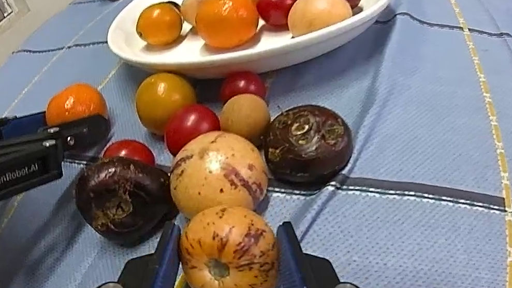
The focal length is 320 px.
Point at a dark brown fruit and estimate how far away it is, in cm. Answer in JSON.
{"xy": [308, 145], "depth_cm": 14.0}
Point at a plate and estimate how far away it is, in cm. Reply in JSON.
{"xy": [273, 49], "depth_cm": 16.5}
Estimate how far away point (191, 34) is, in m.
0.27
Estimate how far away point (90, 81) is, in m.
0.29
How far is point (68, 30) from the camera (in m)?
0.44
